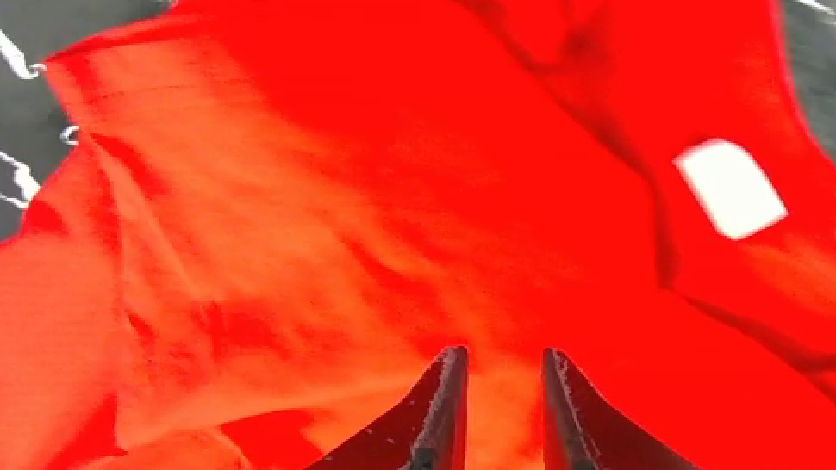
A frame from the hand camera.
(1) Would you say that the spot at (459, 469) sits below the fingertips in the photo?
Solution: Yes.
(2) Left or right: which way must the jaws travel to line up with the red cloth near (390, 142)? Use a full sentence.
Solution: The side of the gripper that the red cloth near (390, 142) is on is the left.
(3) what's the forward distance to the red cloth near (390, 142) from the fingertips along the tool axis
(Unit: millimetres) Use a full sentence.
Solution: The remaining forward travel before the fingers are even with the red cloth near (390, 142) is 69 millimetres.
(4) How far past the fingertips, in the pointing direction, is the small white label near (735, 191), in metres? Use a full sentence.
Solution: Ignoring sideways offset, the small white label near (735, 191) is ahead of the fingertips along the tool axis by 0.059 metres.
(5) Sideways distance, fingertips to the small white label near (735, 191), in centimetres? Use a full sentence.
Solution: The horizontal offset in the image from the tool tip to the small white label near (735, 191) is 6.5 centimetres to the right.
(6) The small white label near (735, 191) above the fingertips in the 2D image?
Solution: Yes.
